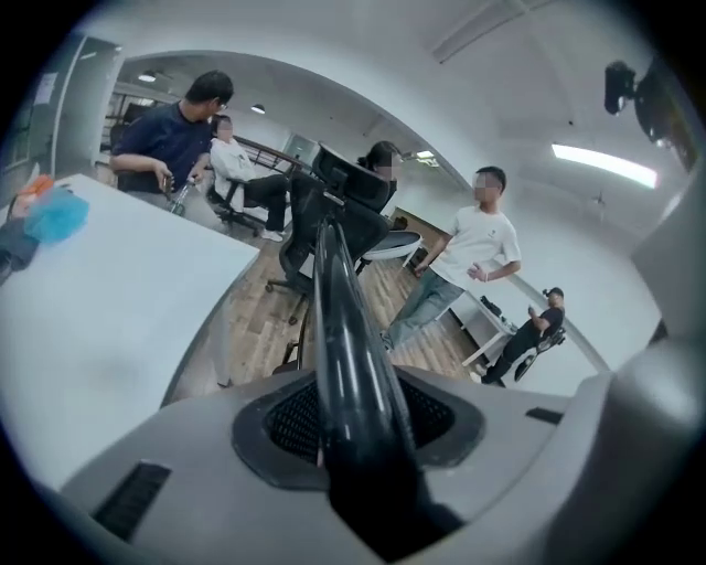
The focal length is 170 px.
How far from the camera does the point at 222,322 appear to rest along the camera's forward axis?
412 millimetres

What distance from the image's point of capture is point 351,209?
2.153ft

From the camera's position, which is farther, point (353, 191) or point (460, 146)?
point (460, 146)

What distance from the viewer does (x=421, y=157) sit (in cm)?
372.2

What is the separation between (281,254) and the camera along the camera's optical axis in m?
1.04

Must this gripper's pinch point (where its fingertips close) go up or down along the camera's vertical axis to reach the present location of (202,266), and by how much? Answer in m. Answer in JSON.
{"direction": "up", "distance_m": 0.088}

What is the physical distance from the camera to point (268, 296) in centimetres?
127.9

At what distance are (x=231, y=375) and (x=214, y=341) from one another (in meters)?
0.42

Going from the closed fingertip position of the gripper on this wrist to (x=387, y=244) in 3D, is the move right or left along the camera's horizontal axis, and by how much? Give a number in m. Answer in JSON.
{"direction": "right", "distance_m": 0.216}

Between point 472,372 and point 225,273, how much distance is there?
2947 millimetres

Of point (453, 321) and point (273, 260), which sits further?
point (453, 321)

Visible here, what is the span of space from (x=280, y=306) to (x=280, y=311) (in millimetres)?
57

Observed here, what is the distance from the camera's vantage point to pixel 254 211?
1.97 meters

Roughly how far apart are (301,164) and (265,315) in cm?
207.4

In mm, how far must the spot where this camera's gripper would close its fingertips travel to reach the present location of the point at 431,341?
2350

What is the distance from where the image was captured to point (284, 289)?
1428mm

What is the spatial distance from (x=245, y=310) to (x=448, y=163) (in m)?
3.19

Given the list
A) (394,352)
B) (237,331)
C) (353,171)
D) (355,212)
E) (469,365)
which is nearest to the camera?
(353,171)

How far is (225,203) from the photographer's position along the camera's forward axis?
1326 millimetres

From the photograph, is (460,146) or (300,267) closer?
(300,267)

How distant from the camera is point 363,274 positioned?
2644 millimetres

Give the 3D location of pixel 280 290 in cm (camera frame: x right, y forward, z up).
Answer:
(-65.2, 139.6, -5.5)

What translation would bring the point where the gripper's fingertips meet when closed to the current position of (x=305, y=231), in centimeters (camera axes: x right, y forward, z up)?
(-27.6, 74.4, 34.1)

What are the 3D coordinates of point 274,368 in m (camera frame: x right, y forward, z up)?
(-0.474, 0.866, -0.491)

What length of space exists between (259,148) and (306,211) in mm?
2247

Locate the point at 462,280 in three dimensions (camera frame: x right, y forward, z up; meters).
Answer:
(0.800, 1.113, 0.028)

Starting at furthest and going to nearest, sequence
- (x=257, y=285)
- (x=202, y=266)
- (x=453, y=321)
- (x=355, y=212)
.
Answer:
(x=453, y=321)
(x=257, y=285)
(x=355, y=212)
(x=202, y=266)
